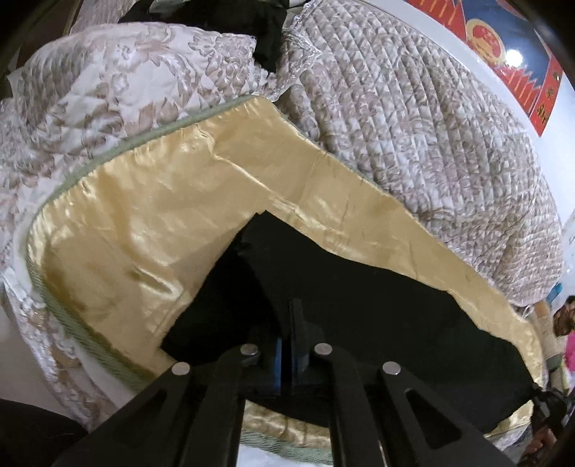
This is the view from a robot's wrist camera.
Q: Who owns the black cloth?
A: I can't tell who owns it from the photo.
Q: I want to know how far the gold satin cover at pixel x=162, y=234 is from the camera.
A: ~0.153 meters
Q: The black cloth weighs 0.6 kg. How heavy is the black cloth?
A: The black cloth weighs 0.6 kg.
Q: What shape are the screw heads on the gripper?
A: Small and round
Q: Need depth of the point at x=100, y=234 from the camera.
A: ~0.117 meters
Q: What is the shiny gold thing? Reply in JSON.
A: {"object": "satin fabric"}
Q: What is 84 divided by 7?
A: 84 divided by 7 is 12.
